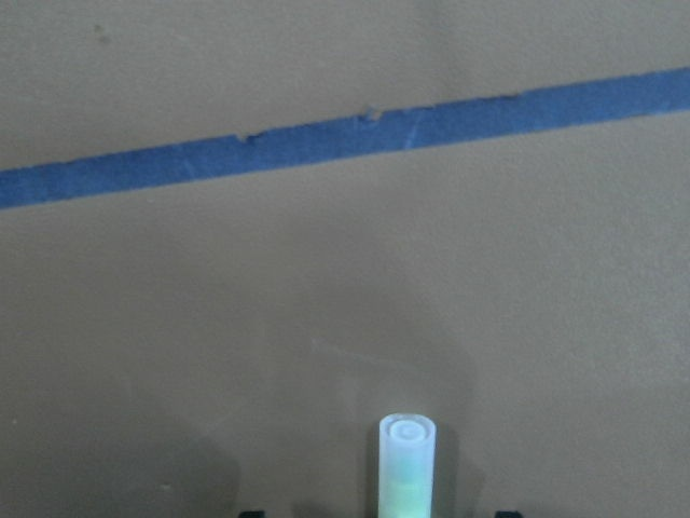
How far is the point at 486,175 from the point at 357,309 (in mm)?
49

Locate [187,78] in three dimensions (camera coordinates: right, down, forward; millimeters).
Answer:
(-39, -45, 123)

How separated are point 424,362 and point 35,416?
0.12 meters

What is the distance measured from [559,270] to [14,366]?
0.519 ft

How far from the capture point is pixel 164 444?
0.15 m

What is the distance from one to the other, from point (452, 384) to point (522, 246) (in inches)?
1.73

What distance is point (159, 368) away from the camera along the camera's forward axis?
5.77 inches

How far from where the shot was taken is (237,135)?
12.7cm

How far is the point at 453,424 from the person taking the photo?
147 millimetres

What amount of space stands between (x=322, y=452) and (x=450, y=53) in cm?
11.7

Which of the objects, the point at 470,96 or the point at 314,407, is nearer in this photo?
the point at 470,96

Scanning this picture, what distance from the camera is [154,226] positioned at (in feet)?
0.44

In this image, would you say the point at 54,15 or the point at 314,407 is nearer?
the point at 54,15

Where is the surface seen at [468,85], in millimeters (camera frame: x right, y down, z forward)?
(30, -43, 121)

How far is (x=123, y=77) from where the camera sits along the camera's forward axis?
0.406 ft

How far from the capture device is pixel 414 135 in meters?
0.12

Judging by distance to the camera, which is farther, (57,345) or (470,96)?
(57,345)

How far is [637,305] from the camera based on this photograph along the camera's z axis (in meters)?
0.14

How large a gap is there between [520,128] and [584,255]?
0.124ft

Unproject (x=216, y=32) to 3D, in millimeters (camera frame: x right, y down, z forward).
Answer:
(-31, -55, 120)

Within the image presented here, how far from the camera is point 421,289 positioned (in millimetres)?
136
